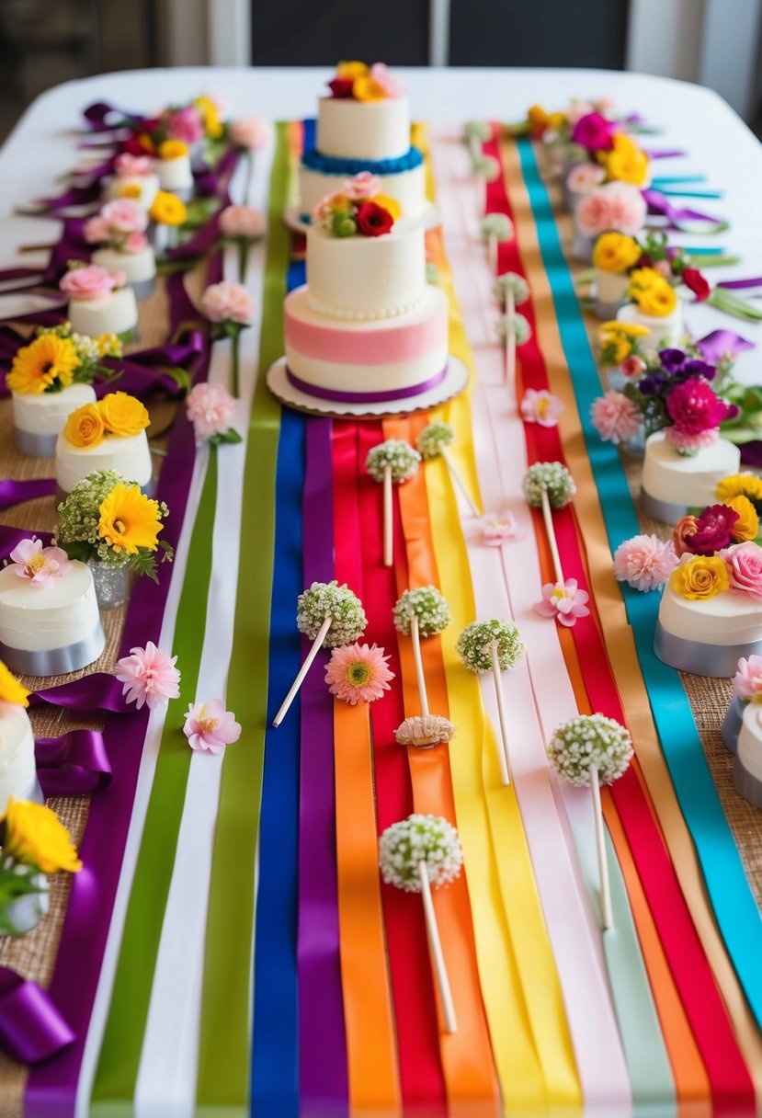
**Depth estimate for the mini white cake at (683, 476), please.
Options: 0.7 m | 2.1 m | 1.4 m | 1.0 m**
1.4 m

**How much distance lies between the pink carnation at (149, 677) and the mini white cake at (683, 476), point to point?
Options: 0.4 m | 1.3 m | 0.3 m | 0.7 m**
0.4 m

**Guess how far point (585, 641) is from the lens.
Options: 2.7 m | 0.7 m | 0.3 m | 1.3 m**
1.3 m

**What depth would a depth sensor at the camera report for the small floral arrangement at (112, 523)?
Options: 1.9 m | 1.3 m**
1.3 m

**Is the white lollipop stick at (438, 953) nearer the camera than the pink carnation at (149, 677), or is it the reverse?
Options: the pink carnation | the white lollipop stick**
the white lollipop stick

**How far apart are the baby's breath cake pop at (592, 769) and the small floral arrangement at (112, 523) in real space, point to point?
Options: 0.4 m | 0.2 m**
0.4 m

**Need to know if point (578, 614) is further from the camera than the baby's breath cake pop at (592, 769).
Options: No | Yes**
Yes

